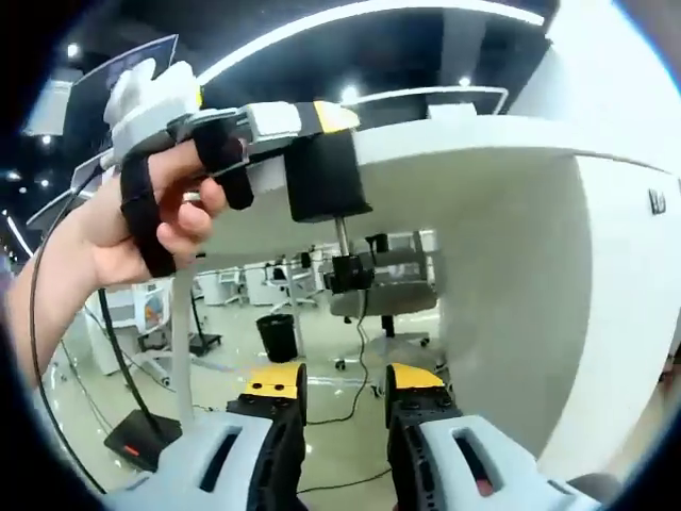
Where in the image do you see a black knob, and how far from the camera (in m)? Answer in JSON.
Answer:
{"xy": [349, 274], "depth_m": 0.152}

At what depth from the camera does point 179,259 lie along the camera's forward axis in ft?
0.384

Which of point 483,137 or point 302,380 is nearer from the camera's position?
point 302,380

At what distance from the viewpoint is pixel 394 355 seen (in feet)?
3.791

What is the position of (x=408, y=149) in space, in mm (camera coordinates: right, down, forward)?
(35, -65, 124)

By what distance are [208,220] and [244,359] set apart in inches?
62.75

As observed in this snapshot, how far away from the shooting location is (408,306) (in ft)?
3.004

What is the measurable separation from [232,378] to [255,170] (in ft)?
4.573

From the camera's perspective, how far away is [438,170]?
0.510 feet

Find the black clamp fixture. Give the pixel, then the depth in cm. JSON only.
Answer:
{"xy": [322, 177], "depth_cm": 13.4}

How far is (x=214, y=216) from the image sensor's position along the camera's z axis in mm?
131

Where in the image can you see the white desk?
(500, 212)

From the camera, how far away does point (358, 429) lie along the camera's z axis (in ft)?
2.190

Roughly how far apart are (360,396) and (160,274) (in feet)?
3.283

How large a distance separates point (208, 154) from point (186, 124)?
0.025 meters

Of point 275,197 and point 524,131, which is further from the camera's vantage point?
point 275,197

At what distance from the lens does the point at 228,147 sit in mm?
102

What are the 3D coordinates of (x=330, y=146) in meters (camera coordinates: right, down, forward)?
(-0.013, -0.070, 0.132)

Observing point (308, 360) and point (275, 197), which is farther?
point (308, 360)

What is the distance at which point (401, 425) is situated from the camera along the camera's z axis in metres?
0.056
